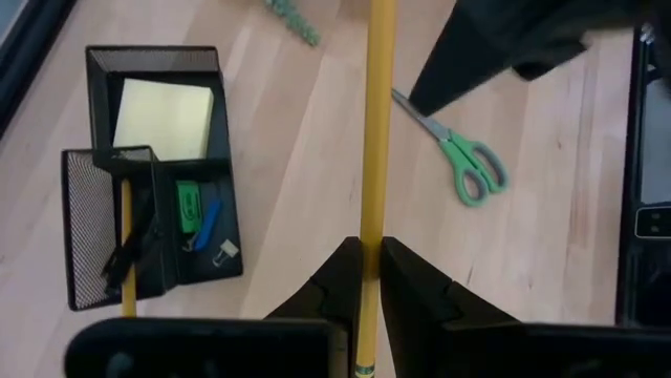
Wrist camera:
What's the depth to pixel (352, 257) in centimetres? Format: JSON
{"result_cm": 8.5}
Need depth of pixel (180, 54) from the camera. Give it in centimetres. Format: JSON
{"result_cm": 30.7}
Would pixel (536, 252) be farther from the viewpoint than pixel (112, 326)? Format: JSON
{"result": true}
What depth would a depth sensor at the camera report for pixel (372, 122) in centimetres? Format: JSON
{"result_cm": 9.0}
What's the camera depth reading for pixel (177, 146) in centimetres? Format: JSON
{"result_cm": 31.1}
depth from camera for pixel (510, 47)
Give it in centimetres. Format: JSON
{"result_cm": 12.4}
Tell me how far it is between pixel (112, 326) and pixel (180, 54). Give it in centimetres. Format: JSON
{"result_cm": 32.9}
